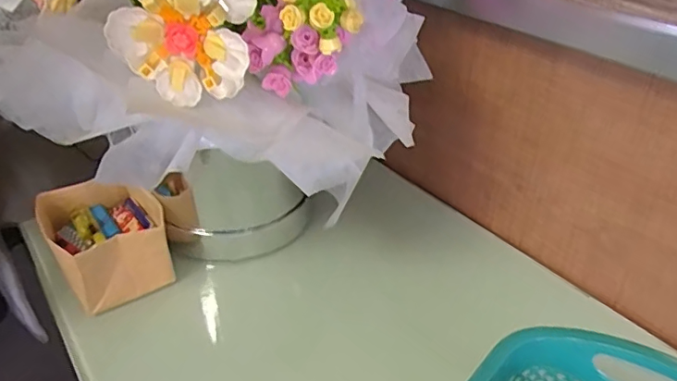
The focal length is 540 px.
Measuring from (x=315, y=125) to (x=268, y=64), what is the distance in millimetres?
56

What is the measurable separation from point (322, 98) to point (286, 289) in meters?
0.244

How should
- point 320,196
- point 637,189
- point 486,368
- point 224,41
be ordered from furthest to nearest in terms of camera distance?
point 320,196 > point 637,189 > point 224,41 > point 486,368

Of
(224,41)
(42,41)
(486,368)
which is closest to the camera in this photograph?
(486,368)

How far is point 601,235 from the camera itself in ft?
1.571

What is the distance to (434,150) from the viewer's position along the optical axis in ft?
2.069

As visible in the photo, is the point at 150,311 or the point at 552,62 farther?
the point at 150,311

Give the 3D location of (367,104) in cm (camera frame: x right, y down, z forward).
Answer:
(2.2, -6.4, 40.5)

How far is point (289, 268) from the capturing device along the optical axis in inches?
23.12

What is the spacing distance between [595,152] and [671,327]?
159 mm

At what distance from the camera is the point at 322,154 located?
41.2 centimetres

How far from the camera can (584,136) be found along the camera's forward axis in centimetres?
45.9

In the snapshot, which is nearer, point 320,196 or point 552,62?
point 552,62

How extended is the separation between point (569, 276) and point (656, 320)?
85 mm

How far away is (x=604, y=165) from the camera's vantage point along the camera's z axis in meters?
0.454

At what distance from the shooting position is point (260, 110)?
1.272 feet

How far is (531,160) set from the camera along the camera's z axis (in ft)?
1.689

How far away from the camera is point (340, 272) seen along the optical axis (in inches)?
25.01

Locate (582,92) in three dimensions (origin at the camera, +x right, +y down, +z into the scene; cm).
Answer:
(20.0, -8.1, 44.8)

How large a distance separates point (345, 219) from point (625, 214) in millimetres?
282

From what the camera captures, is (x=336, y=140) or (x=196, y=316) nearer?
(x=336, y=140)

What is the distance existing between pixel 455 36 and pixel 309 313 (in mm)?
341

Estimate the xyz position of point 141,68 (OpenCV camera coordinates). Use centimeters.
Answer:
(-12.5, -7.7, 34.7)
